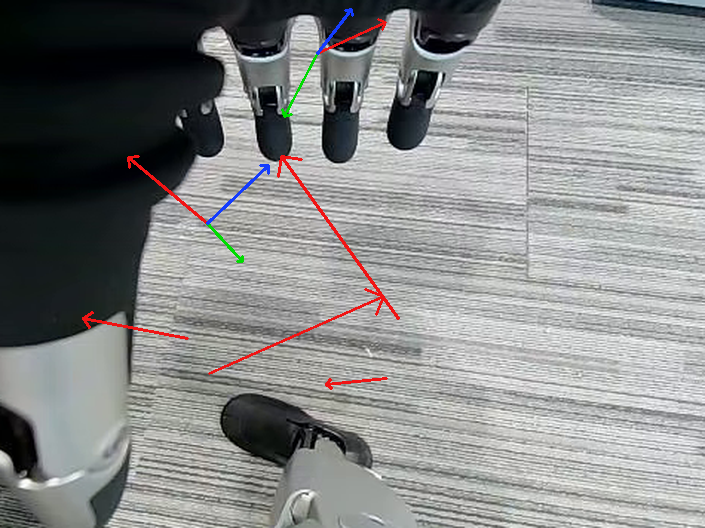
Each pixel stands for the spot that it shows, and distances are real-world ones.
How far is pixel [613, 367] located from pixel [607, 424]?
7.0 centimeters.
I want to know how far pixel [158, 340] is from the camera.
61.5 centimeters.
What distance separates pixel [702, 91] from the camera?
74.0 centimeters.
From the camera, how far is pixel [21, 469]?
7.2 centimeters.
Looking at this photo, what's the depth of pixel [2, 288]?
5.7 centimeters.
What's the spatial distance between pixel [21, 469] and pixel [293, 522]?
24.5 centimeters.
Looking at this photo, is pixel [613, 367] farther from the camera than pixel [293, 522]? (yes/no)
Yes.
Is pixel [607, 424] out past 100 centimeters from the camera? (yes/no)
No.
